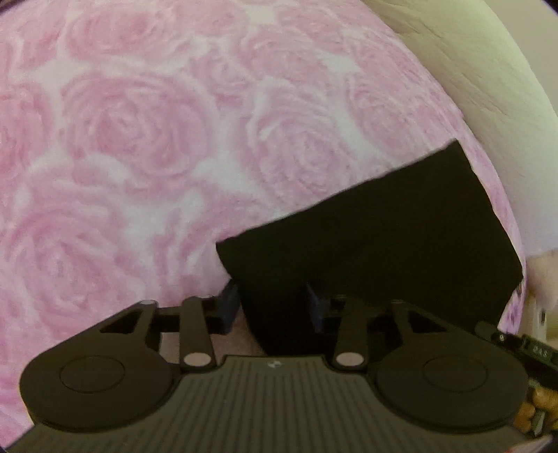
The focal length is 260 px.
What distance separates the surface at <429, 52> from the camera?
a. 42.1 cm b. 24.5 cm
a

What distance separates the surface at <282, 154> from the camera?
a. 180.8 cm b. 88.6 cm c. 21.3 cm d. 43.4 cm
c

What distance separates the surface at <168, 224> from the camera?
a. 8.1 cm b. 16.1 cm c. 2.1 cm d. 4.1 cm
b

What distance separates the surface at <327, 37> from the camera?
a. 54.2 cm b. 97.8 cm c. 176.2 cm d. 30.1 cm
d

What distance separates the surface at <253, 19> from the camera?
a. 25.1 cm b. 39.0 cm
a

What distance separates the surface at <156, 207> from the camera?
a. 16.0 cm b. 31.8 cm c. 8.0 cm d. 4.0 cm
a

